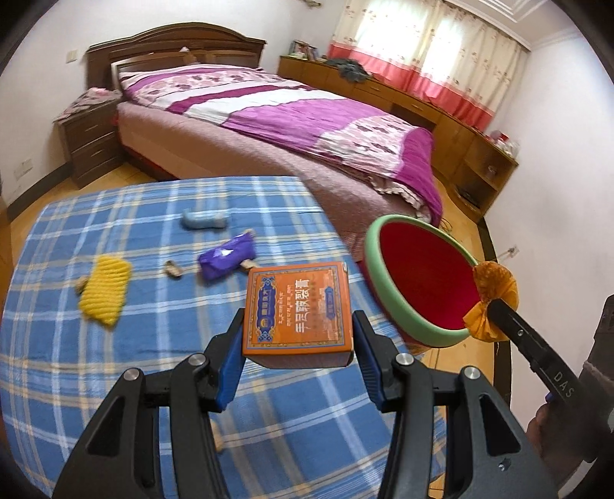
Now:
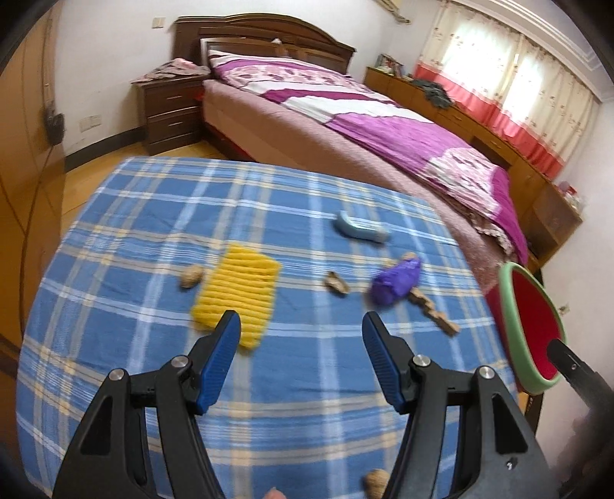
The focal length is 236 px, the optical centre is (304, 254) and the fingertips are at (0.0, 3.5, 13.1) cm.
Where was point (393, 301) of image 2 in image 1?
[221, 275]
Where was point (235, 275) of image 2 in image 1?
[101, 277]
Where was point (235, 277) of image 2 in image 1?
[102, 278]
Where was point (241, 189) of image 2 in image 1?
[117, 211]
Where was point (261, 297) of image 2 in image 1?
[117, 288]
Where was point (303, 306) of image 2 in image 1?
[149, 291]
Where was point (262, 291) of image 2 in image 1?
[118, 284]
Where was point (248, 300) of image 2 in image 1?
[109, 292]
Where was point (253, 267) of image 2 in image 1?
[112, 269]
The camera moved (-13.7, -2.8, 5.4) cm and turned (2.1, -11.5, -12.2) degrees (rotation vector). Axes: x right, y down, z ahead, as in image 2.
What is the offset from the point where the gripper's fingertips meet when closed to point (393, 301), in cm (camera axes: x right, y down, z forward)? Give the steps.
Match in image 1: (221, 275)
Lens distortion: too large to triangulate
Depth by eye ≈ 22.3 cm
Right of the camera ≈ 9.0 cm
Down from the camera ≈ 4.8 cm
From the fingertips = (right, down, depth) - fingertips = (9.0, 4.8, 22.3) - (0.0, 3.5, 13.1) = (9.0, 1.3, 9.2) cm
Between the fingers? no
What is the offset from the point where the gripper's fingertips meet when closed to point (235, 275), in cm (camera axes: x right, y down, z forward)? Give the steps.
Match in image 1: (101, 277)
Lens distortion: too large to triangulate
Depth by eye ≈ 18.7 cm
Right of the camera ≈ -5.7 cm
Down from the camera ≈ 1.7 cm
From the fingertips = (right, down, depth) - fingertips = (-5.7, 1.7, 18.7) - (0.0, 3.5, 13.1) = (-5.7, -1.8, 5.6) cm
Between the fingers? no
